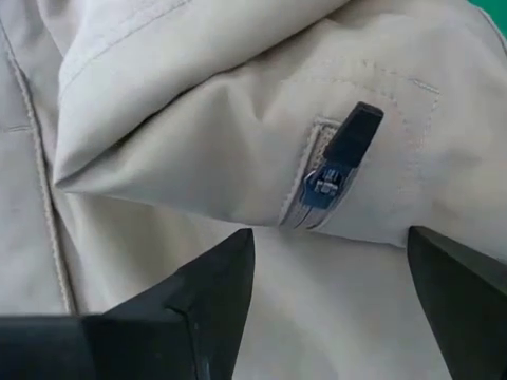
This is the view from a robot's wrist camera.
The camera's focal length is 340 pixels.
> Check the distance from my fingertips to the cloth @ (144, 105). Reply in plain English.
Roughly 69 mm.
